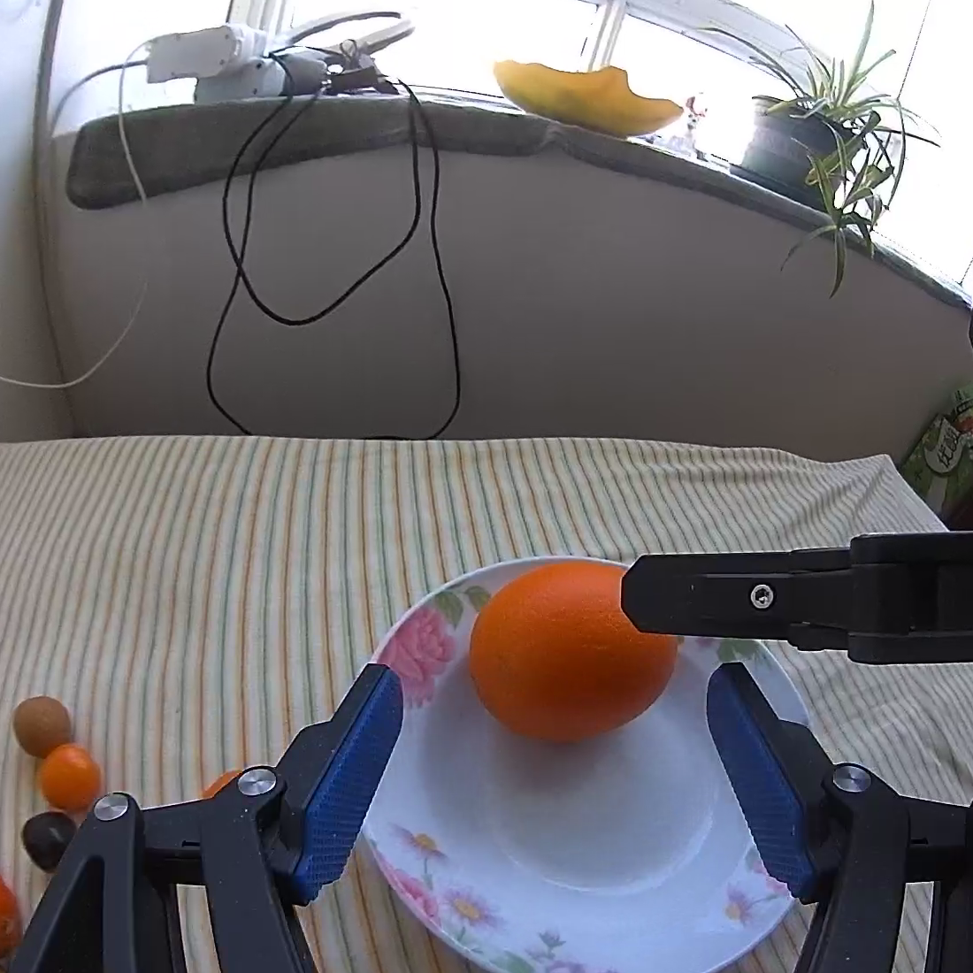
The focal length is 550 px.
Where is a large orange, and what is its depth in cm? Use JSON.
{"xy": [568, 650], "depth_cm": 16.6}
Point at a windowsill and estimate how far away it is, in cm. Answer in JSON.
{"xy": [301, 134], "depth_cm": 29.6}
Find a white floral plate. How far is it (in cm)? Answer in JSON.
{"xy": [595, 907], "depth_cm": 15.0}
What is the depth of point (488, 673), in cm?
17.4
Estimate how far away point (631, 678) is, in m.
0.170
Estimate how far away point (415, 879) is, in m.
0.130
